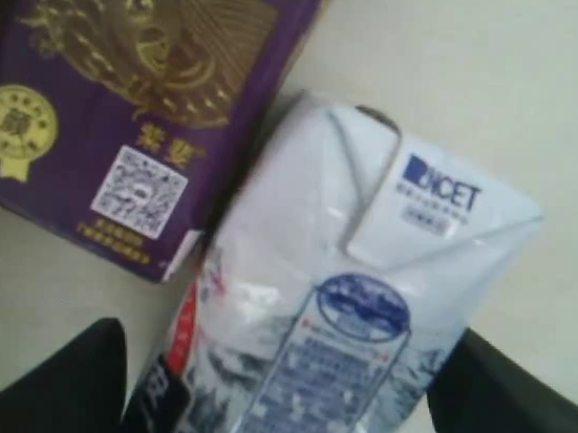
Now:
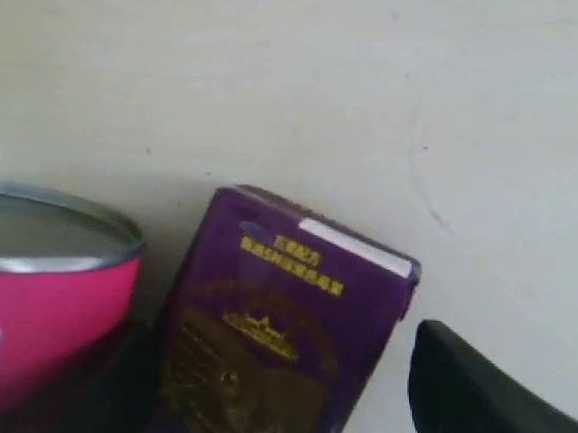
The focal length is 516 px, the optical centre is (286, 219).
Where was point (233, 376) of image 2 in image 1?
[146, 0]
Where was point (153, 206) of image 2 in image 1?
out of view
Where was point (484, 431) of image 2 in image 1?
on the gripper
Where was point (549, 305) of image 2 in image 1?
[548, 30]
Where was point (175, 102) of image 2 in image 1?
out of view
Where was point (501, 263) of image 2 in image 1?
out of view
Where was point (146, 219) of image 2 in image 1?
out of view
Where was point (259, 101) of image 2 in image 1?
out of view
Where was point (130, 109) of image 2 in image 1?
out of view
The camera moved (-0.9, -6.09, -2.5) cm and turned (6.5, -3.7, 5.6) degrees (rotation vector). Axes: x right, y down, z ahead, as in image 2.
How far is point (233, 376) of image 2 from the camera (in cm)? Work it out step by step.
Match in image 1: (146, 0)
Lens distortion: small
Corrected for the turn = (146, 0) rotated by (-6.5, 3.7, -5.6) degrees = (169, 81)
Shift in y = 81 − 376 = -295 px
Pixels from centre = 81 − 219 = -138 px
Depth = (focal length × move down − pixels from centre × move ahead) ÷ shift = (516 × (-6.09) − (-138) × (-2.5)) ÷ (-295) = (-3142.44 − 345) ÷ (-295) = -3487.44 ÷ (-295) = 11.8 cm
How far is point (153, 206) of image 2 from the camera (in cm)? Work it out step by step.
Match in image 1: out of view, so can't triangulate
Depth by eye ≈ 15.0 cm
